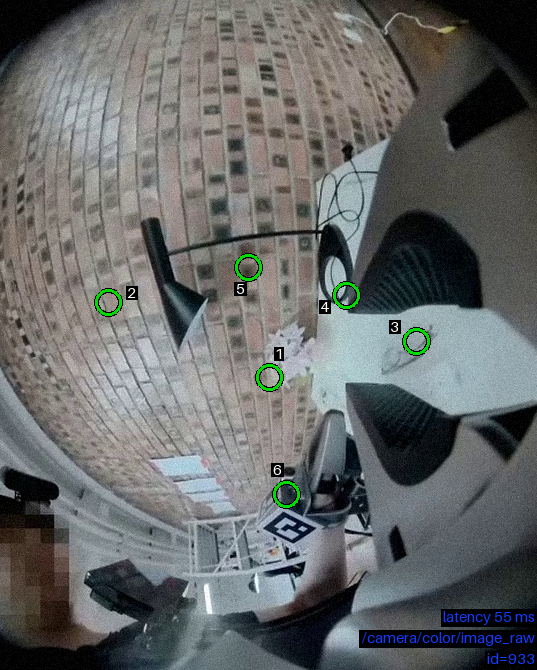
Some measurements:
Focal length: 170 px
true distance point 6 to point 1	48.4 centimeters
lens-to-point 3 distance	25.1 centimeters
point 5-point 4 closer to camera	point 4
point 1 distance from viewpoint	65.4 centimeters
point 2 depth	40.9 centimeters
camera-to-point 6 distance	17.3 centimeters
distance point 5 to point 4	28.3 centimeters
